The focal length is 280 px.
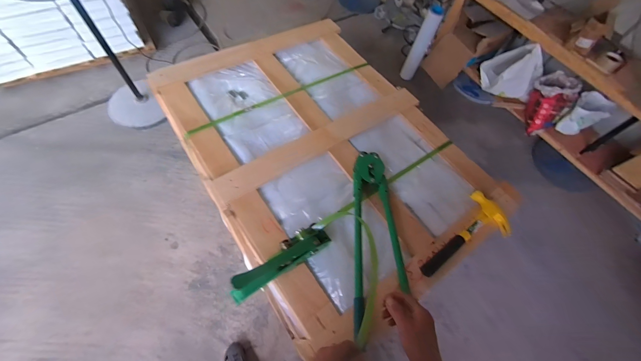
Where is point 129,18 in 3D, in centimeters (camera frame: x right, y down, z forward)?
(-128.8, -109.6, 186.9)

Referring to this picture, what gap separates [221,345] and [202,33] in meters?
2.363

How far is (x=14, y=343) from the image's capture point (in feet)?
4.219

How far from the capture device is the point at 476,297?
1613mm

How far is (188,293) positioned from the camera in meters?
1.400

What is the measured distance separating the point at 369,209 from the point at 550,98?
6.028 ft

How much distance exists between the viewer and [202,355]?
4.197ft

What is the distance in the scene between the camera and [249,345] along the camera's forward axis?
4.389ft

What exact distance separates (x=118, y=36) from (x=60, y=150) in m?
0.795

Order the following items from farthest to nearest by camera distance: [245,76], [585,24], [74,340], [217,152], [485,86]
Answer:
[485,86]
[585,24]
[74,340]
[245,76]
[217,152]

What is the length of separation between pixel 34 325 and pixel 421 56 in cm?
285.4

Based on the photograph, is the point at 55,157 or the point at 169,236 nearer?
the point at 169,236

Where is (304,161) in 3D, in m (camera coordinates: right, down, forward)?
(-0.049, -0.058, 0.847)

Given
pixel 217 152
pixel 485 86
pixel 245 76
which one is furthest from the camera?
pixel 485 86

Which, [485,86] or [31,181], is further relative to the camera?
[485,86]

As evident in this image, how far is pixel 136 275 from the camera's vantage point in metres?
1.420

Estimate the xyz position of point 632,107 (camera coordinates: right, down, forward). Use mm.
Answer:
(1735, -407, 1543)

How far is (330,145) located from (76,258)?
1.549 metres

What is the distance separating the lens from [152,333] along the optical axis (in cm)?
130.6

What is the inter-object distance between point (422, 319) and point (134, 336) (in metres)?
1.420

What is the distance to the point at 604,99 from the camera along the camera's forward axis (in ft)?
5.695

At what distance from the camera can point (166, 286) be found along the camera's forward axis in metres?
1.390

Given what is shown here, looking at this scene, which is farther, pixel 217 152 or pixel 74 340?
pixel 74 340
